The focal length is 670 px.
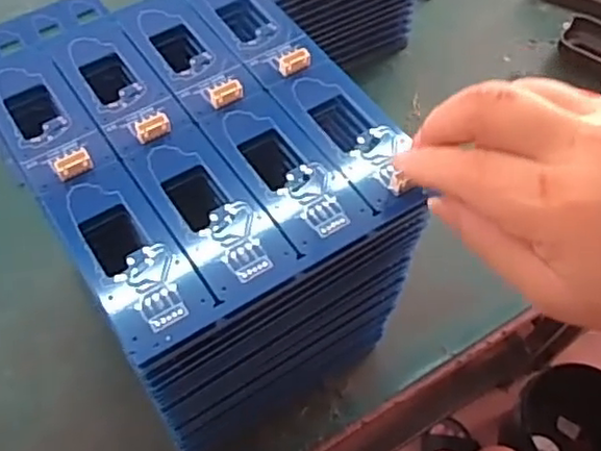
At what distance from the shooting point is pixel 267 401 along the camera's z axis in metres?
0.476

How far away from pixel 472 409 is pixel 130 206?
3.421 ft

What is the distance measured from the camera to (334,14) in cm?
57.5

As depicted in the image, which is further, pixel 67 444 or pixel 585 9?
pixel 585 9

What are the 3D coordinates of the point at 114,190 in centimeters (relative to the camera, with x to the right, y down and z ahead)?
(-8.5, -1.6, 30.2)

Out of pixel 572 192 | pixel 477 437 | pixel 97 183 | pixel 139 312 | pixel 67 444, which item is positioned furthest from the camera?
pixel 477 437

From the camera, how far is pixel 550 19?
69.8cm

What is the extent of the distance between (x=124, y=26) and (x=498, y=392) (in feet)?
3.573

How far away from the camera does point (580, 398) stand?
1.233m

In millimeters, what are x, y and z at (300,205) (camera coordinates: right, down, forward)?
(0, -9, 299)

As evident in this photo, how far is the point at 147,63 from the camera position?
1.131 ft

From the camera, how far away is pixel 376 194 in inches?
12.03

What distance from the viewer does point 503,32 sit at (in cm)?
69.3

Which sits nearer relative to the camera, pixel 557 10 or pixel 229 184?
pixel 229 184

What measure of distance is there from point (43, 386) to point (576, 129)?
39.6 centimetres

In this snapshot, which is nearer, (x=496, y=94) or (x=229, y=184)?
(x=496, y=94)

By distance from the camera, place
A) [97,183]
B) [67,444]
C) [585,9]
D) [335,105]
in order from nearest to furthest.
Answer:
1. [97,183]
2. [335,105]
3. [67,444]
4. [585,9]

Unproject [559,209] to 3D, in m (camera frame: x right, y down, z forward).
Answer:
(0.091, -0.005, 0.240)

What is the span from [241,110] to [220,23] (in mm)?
66

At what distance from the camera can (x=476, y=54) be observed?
0.674 m

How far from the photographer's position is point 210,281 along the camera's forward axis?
0.276 m

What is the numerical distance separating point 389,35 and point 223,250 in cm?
42.5

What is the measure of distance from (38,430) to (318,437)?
0.196 metres
